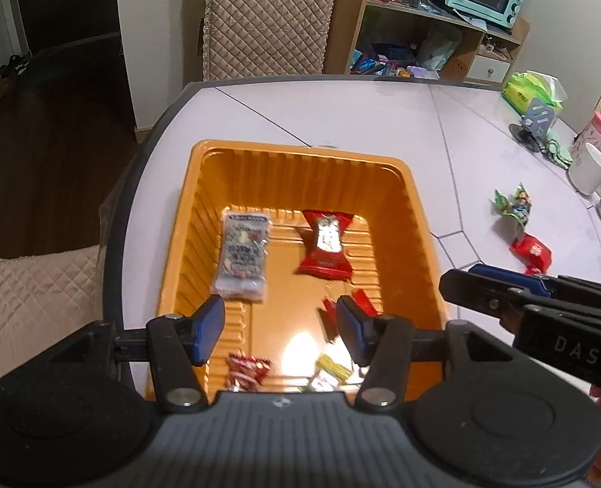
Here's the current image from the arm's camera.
How far off is point <458, 169> from whoever took this picture, in m?
Answer:
Roughly 0.454 m.
Estimate the real-world distance between point <183, 229> and point <397, 190>. Report lengths in m.
Answer:
I'd say 0.207 m.
Depth to point <397, 190>, please. Report lengths in m.
Answer:
Depth: 0.322 m.
closer to camera: point <183, 229> or point <97, 87>?
Answer:
Point <183, 229> is closest.
how far behind point <318, 330>, depth-wise, is point <126, 131>, in m?
Answer:
Around 1.131 m, I think.
From point <97, 87>, how far is point <228, 109>, in m?
Answer:
The distance is about 1.805 m.
Please tell me the depth of point <228, 109> as seen from the camera. Report lengths in m.
Answer:
About 0.441 m.
Calculate the distance from point <318, 330> to point <458, 169>. Report lengths in m.
Answer:
Just about 0.337 m.
